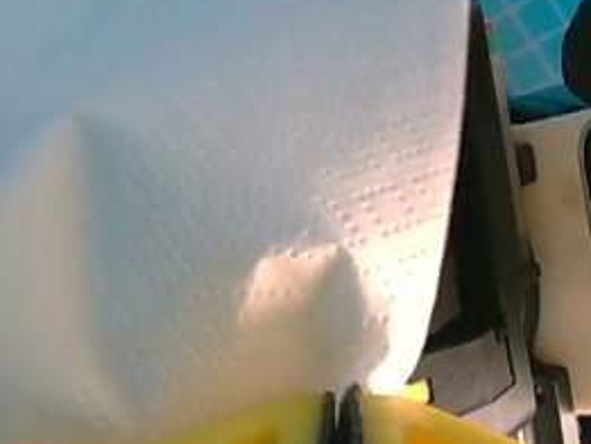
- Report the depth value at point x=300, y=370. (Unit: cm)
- Approximately 10.2cm
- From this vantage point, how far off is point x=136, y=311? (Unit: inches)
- Approximately 3.9in
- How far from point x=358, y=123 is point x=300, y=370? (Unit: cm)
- Approximately 2.9cm
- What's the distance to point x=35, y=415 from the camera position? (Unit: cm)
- Approximately 10.1cm
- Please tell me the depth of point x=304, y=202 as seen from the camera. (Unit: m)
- Approximately 0.098m
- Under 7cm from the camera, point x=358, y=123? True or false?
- False
